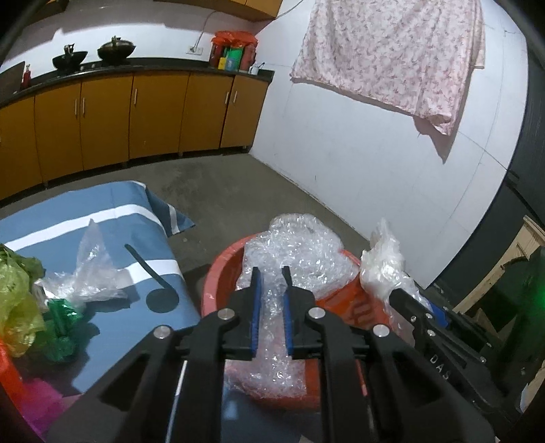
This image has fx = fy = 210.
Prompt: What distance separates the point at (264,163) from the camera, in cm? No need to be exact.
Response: 189 centimetres

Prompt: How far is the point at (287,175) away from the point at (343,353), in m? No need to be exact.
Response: 1.73 metres

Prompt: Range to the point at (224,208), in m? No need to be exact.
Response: 1.19 metres

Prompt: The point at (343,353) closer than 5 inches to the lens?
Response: yep

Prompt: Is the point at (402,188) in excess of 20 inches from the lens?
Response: yep

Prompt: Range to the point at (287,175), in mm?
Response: 1723 millimetres

